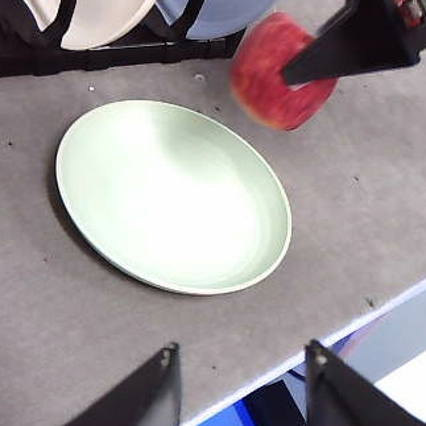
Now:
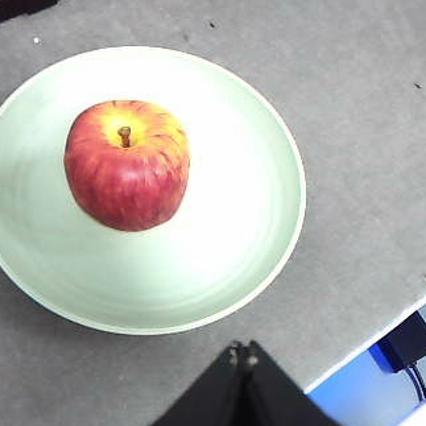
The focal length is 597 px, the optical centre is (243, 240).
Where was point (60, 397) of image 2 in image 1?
[105, 333]
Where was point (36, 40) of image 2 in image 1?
[91, 88]
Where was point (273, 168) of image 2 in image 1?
[265, 205]
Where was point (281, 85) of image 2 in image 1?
[265, 157]
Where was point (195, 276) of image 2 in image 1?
[208, 267]
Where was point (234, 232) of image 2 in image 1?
[236, 243]
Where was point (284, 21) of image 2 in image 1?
hidden
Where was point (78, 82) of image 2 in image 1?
[128, 119]
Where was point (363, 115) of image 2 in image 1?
[321, 188]
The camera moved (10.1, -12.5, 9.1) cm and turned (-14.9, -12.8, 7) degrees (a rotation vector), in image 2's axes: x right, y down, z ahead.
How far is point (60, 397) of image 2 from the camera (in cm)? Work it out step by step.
Match in image 1: (105, 333)
Lens distortion: small
With the camera's turn undone = (105, 333) rotated by (14.9, 12.8, -7) degrees = (244, 184)
Parallax in y = 184 - 397 = -213 px
Pixels from centre = 184 - 240 = -56 px
Depth = (focal length * move down - pixels from centre * move ahead) / parallax = (597 * (-12.5) - (-56) * 9.1) / (-213) = (-7462.5 - (-509.6)) / (-213) = -6952.9 / (-213) = 32.6 cm
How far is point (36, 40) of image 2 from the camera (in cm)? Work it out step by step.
Match in image 1: (91, 88)
Lens distortion: small
With the camera's turn undone = (91, 88) rotated by (14.9, 12.8, -7) degrees = (191, -70)
Parallax in x = 191 - 36 = 155 px
Pixels from centre = 191 - 243 = -52 px
Depth = (focal length * move right - pixels from centre * move ahead) / parallax = (597 * 10.1 - (-52) * 9.1) / 155 = (6029.7 - (-473.2)) / 155 = 6502.9 / 155 = 42.0 cm
